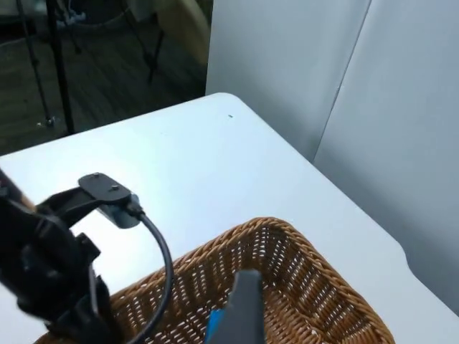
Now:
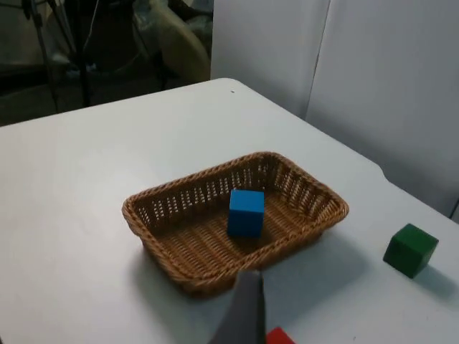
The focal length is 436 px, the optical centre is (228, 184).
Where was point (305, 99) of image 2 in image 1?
[317, 133]
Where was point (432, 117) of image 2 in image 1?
out of view
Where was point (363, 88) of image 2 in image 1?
[392, 144]
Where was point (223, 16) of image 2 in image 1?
[226, 11]
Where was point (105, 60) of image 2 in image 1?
[96, 9]
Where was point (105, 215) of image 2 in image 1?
hidden
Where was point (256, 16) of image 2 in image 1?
[266, 21]
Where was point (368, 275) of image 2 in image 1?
out of view
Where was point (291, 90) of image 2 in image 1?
[301, 118]
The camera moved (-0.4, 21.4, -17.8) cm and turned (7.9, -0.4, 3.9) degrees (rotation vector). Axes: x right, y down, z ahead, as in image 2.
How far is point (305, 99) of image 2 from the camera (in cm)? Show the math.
Match in image 1: (317, 133)
Lens distortion: small
With the camera's turn undone = (317, 133) rotated by (-7.9, 0.4, -3.9) degrees = (318, 187)
Shift in y = 187 − 99 = 88 px
Pixels from centre = 187 − 184 = 3 px
Depth = (focal length × move down − pixels from centre × move ahead) ÷ shift = (436 × 21.4 − 3 × (-17.8)) ÷ 88 = (9330.4 − (-53.4)) ÷ 88 = 9383.8 ÷ 88 = 106.6 cm
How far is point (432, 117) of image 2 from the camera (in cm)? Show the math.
Match in image 1: out of view, so can't triangulate
Estimated depth ≈ 80.2 cm
